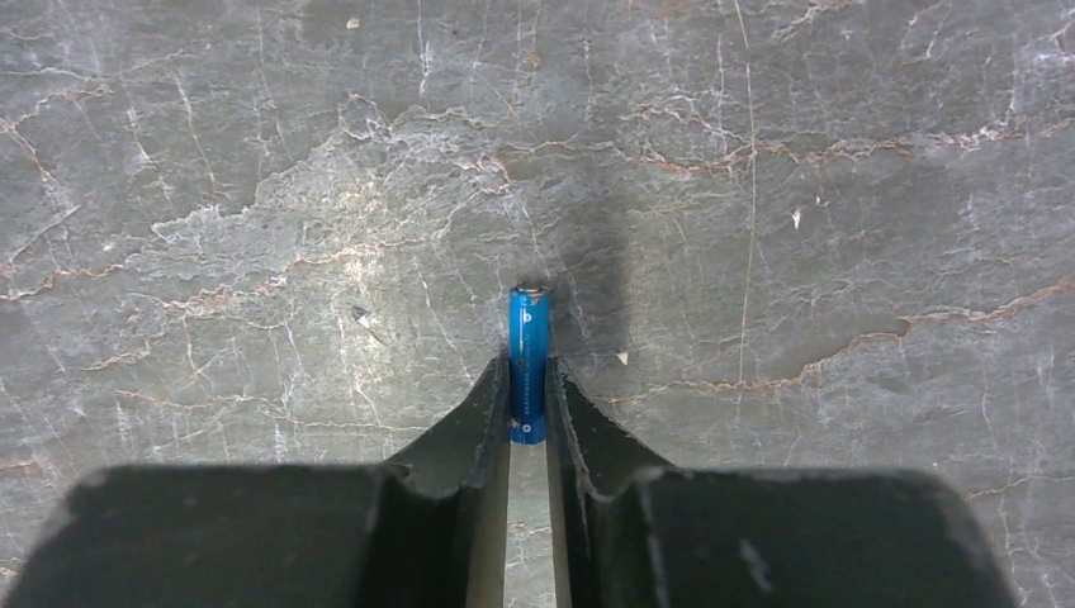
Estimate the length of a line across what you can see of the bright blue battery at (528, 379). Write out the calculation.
Actual size ≈ 4.1 cm
Edge pixels: (528, 288), (528, 443)
Size in the image = 443 − 288 = 155 px
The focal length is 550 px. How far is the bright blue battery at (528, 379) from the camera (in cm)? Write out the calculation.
Depth = focal length × actual size / size in the image = 550 × 4.1 / 155 = 14.5 cm
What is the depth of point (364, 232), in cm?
14.5
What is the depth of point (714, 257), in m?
0.144
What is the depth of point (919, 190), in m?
0.138
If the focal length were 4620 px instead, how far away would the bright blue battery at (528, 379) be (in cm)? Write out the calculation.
Depth = focal length × actual size / size in the image = 4620 × 4.1 / 155 = 122.2 cm
